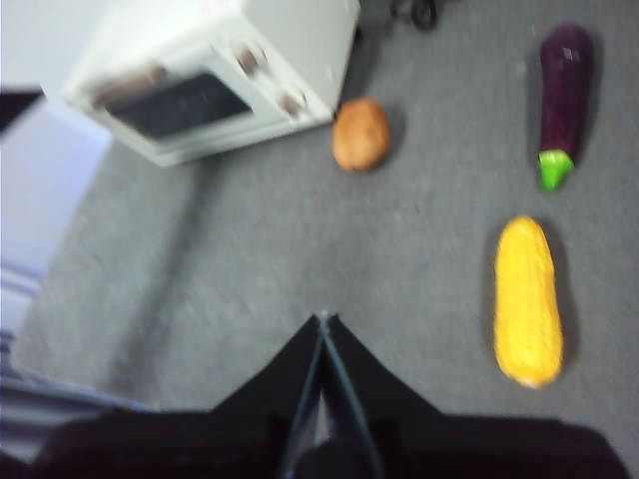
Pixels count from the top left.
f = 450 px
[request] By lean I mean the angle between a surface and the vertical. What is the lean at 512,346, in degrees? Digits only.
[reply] 66
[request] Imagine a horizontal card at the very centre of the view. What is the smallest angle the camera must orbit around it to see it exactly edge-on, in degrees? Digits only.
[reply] 47
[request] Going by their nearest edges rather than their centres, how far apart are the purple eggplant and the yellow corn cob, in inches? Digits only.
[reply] 1.4
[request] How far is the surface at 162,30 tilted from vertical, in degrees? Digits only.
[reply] 88
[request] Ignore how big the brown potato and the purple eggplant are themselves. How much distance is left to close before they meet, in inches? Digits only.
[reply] 6.0
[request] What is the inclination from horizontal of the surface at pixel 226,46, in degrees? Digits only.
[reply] 87
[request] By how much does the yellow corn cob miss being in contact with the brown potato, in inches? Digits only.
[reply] 6.6
